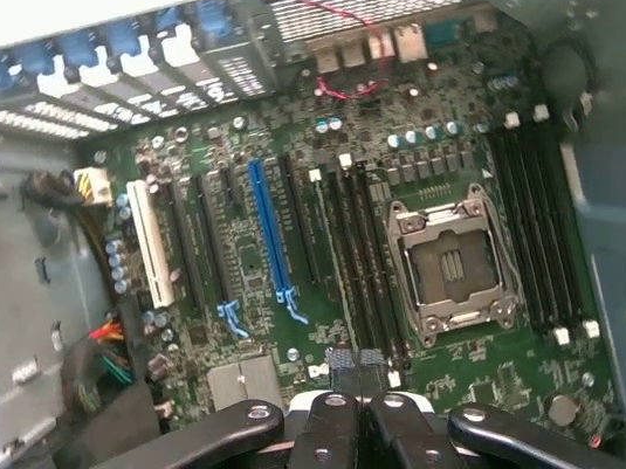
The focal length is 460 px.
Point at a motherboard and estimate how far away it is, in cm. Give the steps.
Pixel: (291, 228)
Edges: (144, 325), (573, 215)
Apparent span = sqrt((573 - 144)^2 + (325 - 215)^2) = 443 px
True span ≈ 30.6 cm
Depth = focal length * true span / apparent span = 460 * 30.6 / 443 = 31.8 cm
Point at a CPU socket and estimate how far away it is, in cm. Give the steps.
Pixel: (447, 247)
Edges: (438, 206), (466, 325)
Apparent span = sqrt((466 - 438)^2 + (325 - 206)^2) = 122 px
True span ≈ 8.4 cm
Depth = focal length * true span / apparent span = 460 * 8.4 / 122 = 31.7 cm
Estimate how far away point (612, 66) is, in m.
0.247
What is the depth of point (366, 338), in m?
0.315
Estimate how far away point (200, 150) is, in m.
0.322
